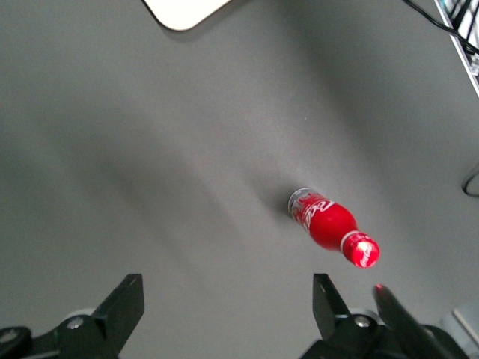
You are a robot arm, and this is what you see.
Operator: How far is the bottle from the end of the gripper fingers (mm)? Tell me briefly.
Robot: 166 millimetres.
